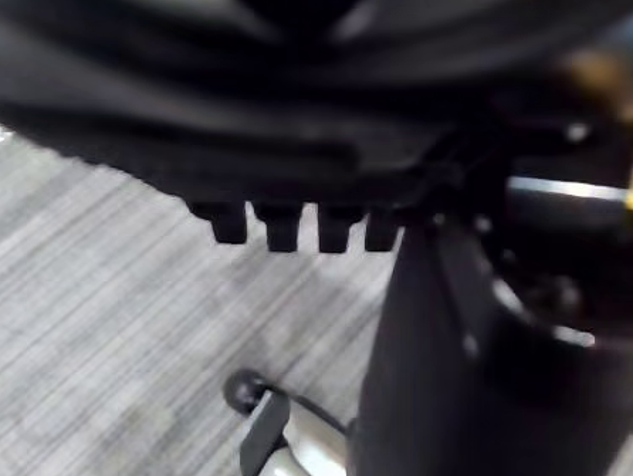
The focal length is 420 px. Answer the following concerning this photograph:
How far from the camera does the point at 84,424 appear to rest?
54.5cm

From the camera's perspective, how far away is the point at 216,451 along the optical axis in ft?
1.81

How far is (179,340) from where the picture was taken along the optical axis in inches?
23.43

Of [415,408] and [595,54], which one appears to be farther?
[415,408]

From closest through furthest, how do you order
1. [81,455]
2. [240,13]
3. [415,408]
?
[240,13]
[415,408]
[81,455]

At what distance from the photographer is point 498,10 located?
42mm

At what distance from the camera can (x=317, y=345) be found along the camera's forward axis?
2.037 feet

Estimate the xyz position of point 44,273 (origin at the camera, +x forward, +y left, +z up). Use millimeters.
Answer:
(598, 382, -51)

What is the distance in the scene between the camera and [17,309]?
0.58 m

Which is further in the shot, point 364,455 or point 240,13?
point 364,455

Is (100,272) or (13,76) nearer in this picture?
(13,76)

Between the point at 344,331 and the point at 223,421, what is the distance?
0.21m

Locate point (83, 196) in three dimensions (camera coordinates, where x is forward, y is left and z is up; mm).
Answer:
(642, 346, 59)

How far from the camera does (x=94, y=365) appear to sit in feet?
1.87

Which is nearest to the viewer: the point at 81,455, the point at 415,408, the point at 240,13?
the point at 240,13

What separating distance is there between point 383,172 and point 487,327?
0.93 inches

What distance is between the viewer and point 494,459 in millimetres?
58

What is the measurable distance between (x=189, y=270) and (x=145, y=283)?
0.06 meters

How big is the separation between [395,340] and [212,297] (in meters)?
0.58

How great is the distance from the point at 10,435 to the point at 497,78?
69.3 cm

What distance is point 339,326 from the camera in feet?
2.08

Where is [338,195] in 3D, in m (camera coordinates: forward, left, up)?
(0.058, -0.003, 0.006)

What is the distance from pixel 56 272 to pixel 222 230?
580mm
